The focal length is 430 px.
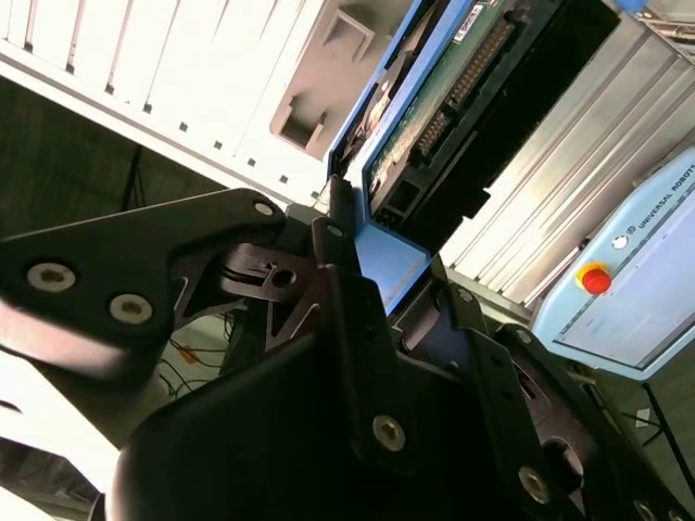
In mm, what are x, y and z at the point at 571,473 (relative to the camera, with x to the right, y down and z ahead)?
(51, 49, 96)

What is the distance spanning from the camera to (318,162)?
47.7cm

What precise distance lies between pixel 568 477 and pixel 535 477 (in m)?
0.03

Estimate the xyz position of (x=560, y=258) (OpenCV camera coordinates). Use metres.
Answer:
(0.272, 0.001, 0.542)

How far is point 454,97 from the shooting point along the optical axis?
118mm

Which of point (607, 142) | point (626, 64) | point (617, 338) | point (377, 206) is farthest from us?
point (617, 338)

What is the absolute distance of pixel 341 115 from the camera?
0.44 meters

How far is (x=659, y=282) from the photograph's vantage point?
52.0 cm

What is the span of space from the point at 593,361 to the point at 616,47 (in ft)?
1.31

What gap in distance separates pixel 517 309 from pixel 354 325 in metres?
0.56

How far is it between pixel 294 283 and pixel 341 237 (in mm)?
18

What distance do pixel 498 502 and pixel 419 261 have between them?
7.5 cm

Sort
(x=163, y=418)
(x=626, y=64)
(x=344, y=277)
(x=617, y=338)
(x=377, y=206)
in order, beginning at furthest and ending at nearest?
(x=617, y=338), (x=626, y=64), (x=377, y=206), (x=344, y=277), (x=163, y=418)

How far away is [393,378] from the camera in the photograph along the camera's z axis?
3.01 inches

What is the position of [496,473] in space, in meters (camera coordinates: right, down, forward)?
(0.025, 0.036, 0.070)

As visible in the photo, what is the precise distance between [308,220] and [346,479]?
74mm

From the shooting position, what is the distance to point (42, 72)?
0.43 meters

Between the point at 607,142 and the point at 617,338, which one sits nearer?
the point at 607,142

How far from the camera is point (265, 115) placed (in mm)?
453

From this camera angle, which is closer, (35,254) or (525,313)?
(35,254)

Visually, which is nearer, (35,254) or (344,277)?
(35,254)

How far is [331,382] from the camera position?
2.91 inches

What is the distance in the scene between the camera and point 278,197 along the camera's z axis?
0.50 meters
